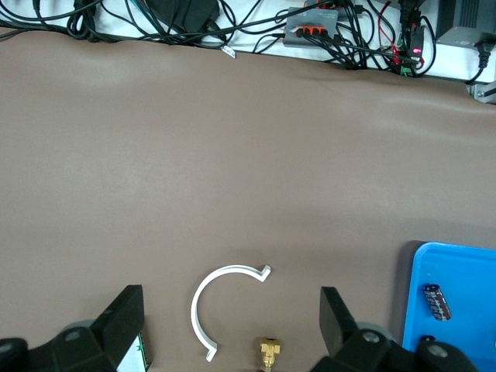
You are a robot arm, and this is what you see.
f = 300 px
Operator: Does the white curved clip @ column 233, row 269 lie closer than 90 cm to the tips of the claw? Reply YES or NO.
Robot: YES.
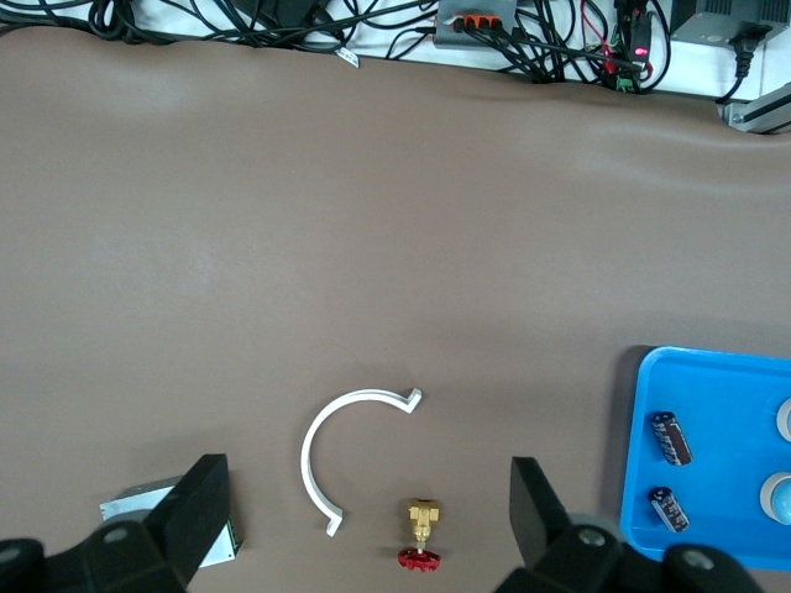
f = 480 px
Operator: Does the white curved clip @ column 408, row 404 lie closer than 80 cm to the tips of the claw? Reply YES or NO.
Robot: YES.
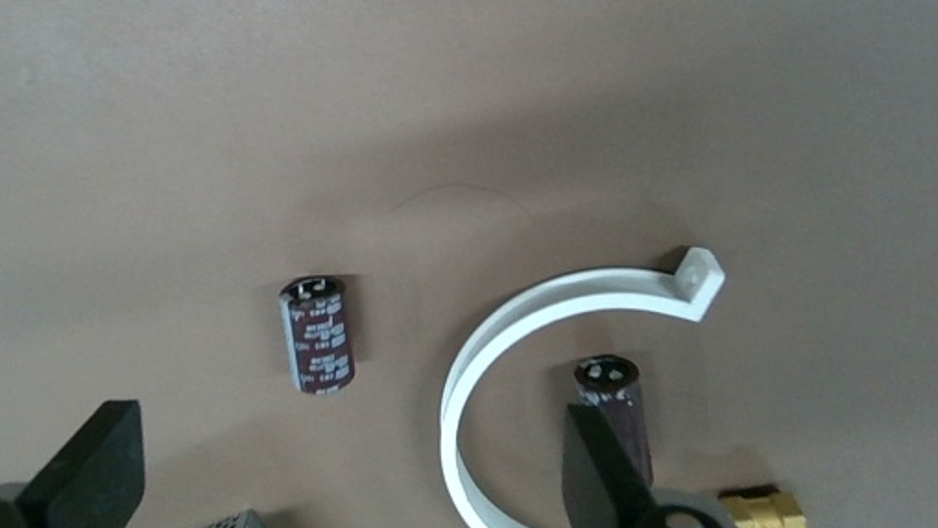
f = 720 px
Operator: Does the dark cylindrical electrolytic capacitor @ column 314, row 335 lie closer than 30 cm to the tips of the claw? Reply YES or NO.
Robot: YES.
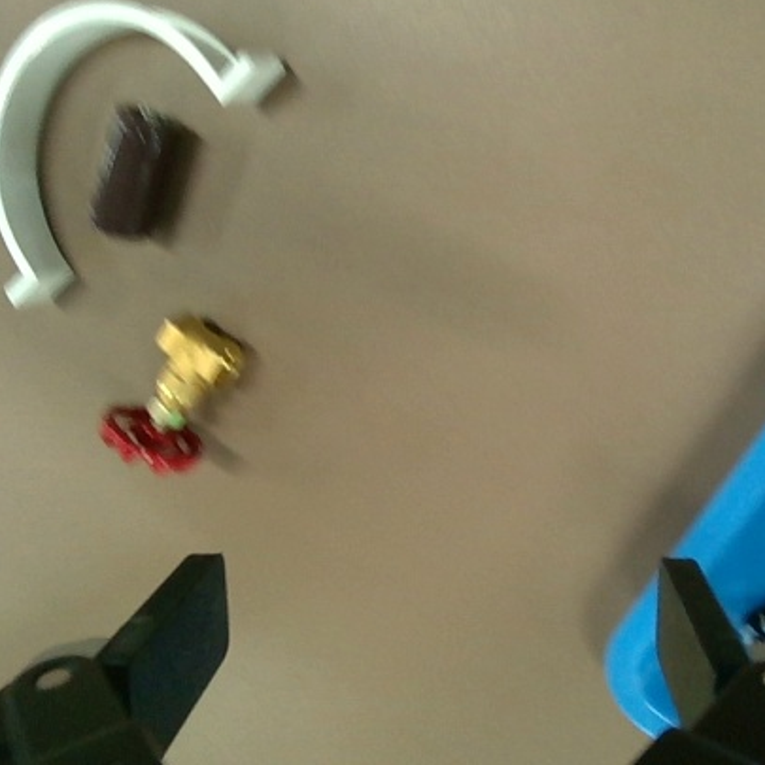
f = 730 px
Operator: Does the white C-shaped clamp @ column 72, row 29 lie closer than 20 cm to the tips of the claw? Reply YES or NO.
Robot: NO.
